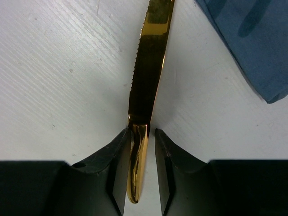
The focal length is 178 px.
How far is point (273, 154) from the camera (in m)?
0.15
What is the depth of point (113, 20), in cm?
10.5
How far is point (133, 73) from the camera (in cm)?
12.1
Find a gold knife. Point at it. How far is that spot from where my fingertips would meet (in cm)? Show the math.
Where the fingertips would meet: at (142, 132), depth ~ 14.9 cm
Gold knife: at (146, 67), depth ~ 11.7 cm
Forward = object depth - fingertip depth = 11.7 - 14.9 = -3.2 cm
Right of the fingertips ~ 0.3 cm
Down from the fingertips ~ -4.7 cm
Total distance = sqrt(forward**2 + right**2 + down**2) = sqrt((-3.2)**2 + 0.3**2 + (-4.7)**2) = 5.7 cm
